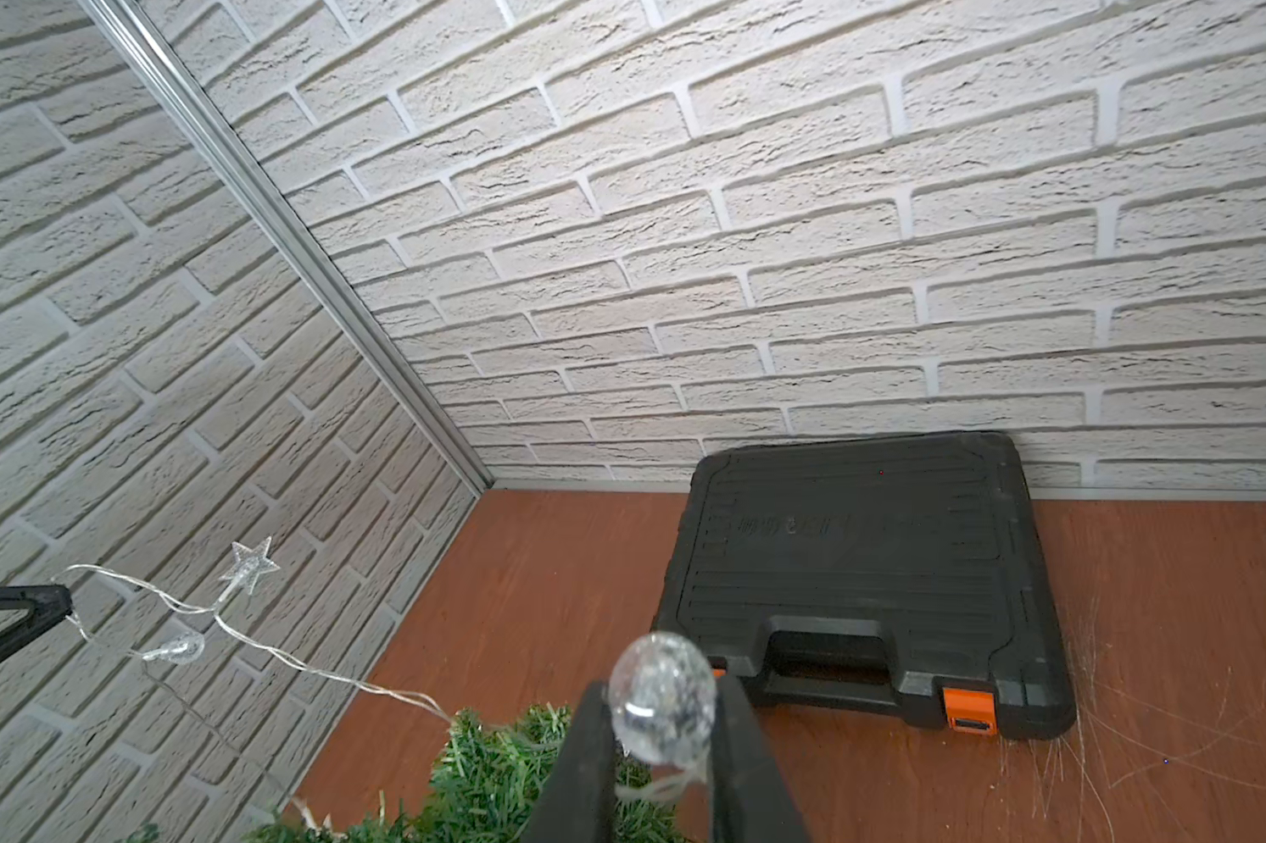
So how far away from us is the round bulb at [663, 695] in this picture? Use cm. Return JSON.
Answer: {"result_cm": 9.2}
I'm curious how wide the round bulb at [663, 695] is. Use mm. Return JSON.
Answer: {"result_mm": 18}
